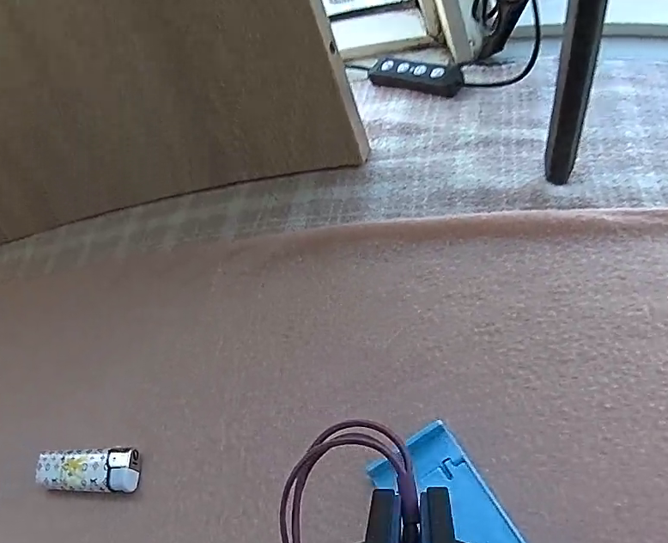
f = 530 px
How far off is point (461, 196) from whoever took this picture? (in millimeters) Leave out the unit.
270
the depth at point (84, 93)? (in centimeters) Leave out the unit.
32.1
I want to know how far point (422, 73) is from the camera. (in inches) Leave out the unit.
13.1
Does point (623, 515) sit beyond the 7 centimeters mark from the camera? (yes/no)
Yes.
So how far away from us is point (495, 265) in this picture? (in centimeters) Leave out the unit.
23.4
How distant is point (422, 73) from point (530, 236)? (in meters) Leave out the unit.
0.155
